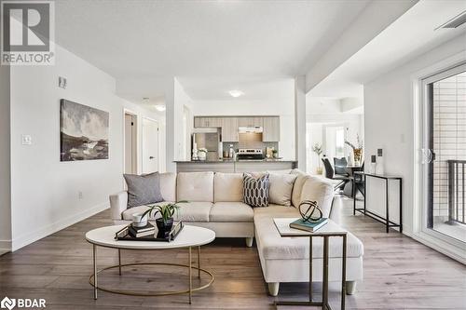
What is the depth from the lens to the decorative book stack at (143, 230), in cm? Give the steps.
Edges: (127, 231), (155, 229)
Physical size across the view ≈ 21.1 cm
Size in pixels = √((155 - 127)² + (231 - 229)²) = 28 px
Focal length ≈ 300 px
Depth = focal length · physical size / size in pixels = 300 · 21.1 / 28 = 226.1 cm
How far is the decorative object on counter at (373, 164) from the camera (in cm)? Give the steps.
Edges: (373, 154), (373, 173)
Physical size across the view ≈ 30.1 cm
Size in pixels = 173 - 154 = 19 px
Depth = focal length · physical size / size in pixels = 300 · 30.1 / 19 = 475.3 cm
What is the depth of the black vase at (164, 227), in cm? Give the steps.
Edges: (163, 218), (163, 237)
Physical size across the view ≈ 15.0 cm
Size in pixels = 237 - 218 = 19 px
Depth = focal length · physical size / size in pixels = 300 · 15.0 / 19 = 236.8 cm
